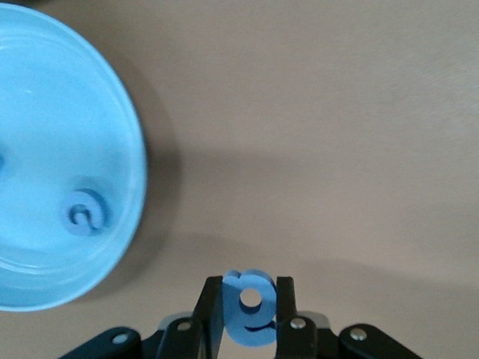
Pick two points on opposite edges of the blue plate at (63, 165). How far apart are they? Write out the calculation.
True size: about 17.5 cm
Edge pixels: (62, 24), (62, 302)
Apparent size = 302 - 24 = 278 px
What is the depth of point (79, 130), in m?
0.241
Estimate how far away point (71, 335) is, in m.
0.262
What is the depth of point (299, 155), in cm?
22.7
